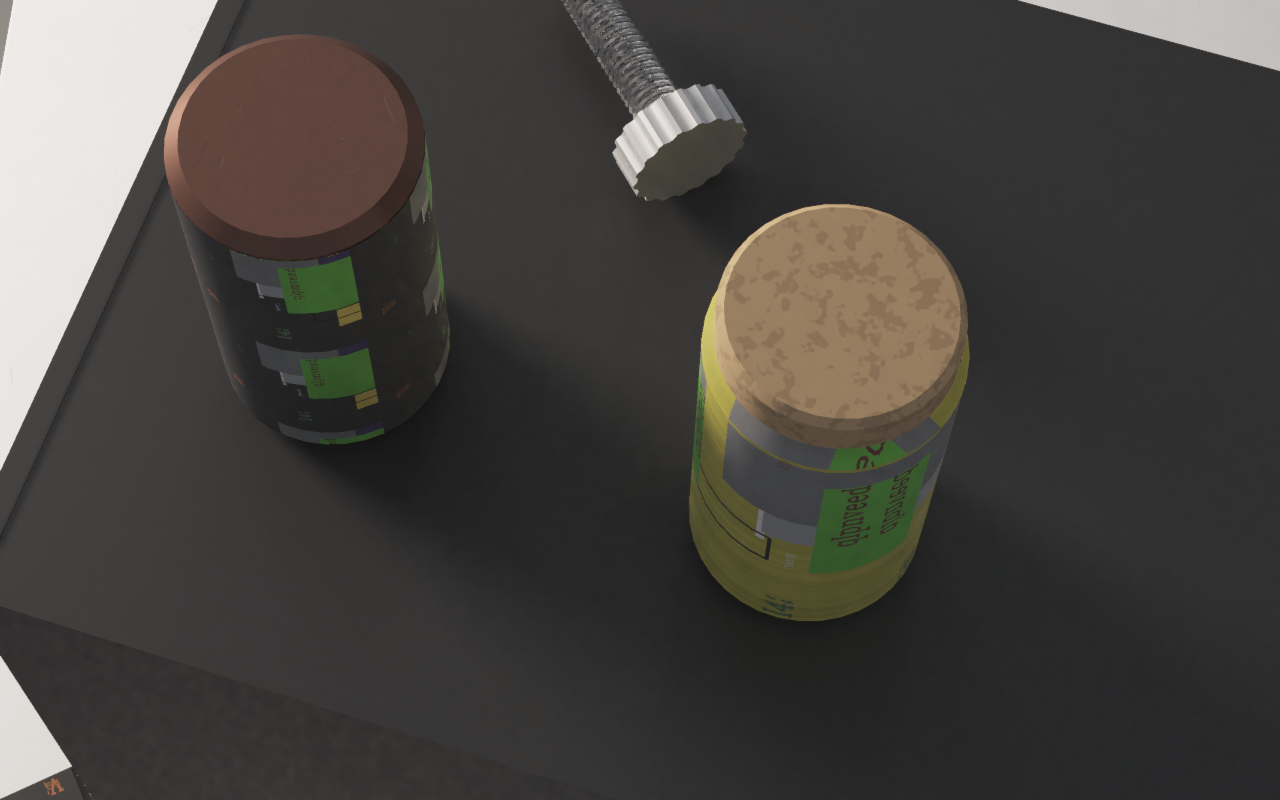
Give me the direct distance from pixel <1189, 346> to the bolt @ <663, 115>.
Just about 17.0 cm.
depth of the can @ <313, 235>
Approximately 63.6 cm.
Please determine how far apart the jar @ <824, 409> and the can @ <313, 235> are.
Close to 13.5 cm.
